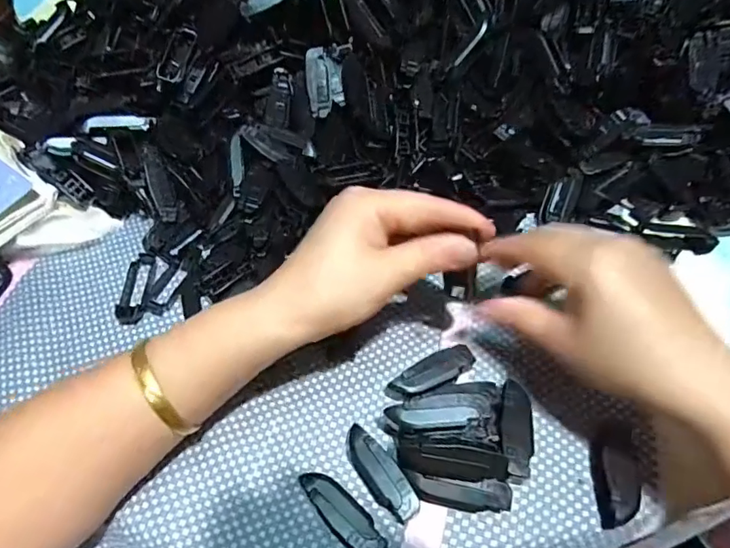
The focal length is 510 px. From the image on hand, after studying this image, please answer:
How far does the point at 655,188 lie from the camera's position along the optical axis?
1.284ft

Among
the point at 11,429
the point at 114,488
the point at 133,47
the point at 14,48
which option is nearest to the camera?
the point at 11,429

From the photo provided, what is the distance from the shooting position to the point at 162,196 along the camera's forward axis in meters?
0.363

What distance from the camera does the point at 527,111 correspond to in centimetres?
38.3

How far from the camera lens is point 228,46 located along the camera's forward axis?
37.9cm

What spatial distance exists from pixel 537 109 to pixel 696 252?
15.2 cm

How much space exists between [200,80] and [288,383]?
0.768ft

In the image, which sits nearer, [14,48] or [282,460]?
[282,460]

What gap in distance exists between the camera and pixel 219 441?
293mm

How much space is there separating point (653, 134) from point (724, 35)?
8.5cm

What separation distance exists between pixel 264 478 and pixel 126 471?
0.074 m

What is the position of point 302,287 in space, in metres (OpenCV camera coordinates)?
(-0.031, 0.007, 0.246)

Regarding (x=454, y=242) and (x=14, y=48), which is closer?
(x=454, y=242)

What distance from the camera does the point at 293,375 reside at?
32.0 centimetres

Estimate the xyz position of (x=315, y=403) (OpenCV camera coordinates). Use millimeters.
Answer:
(-31, 80, 311)

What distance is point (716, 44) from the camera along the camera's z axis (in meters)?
0.379

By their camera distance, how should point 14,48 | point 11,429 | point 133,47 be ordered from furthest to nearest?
point 14,48
point 133,47
point 11,429

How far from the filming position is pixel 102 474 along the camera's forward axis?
0.807 ft

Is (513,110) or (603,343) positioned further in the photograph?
(513,110)

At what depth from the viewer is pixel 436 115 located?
37.4cm

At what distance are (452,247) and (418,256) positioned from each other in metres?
0.017

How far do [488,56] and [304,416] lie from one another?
0.940 feet

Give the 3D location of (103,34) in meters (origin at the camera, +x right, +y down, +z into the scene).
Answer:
(-0.202, -0.185, 0.378)
